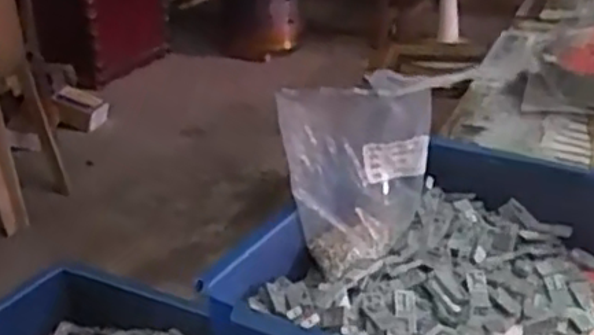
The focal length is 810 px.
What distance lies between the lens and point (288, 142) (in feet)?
1.914

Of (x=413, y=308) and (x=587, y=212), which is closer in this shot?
(x=413, y=308)

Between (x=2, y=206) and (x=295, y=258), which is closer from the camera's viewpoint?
(x=295, y=258)

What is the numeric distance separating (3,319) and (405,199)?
20.00 inches

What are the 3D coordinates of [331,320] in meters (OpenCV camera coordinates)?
(0.021, 0.095, 0.501)

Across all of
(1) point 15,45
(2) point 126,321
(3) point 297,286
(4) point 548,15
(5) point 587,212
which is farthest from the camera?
(1) point 15,45

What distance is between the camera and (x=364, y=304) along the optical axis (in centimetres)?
52.9

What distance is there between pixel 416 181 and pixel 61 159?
214.9 centimetres

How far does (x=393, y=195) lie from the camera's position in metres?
0.596

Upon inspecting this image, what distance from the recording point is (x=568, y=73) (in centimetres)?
90.2

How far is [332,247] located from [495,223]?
146 mm

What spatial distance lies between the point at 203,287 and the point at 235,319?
0.121 feet

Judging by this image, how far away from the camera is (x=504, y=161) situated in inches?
25.43

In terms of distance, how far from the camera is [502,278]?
0.600 meters

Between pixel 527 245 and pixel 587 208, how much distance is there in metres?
0.054

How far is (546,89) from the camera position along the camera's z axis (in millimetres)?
1000

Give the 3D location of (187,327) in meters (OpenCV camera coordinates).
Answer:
(-0.105, 0.153, 0.781)

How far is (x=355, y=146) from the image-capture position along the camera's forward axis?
0.576m

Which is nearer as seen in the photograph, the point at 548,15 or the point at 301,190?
the point at 301,190

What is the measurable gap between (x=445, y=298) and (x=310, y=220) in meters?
0.109

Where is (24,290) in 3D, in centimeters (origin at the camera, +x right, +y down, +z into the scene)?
(-28.2, 12.7, 84.2)

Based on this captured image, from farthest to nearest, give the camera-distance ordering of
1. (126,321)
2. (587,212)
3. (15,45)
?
1. (15,45)
2. (126,321)
3. (587,212)

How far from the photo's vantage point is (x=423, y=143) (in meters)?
0.577
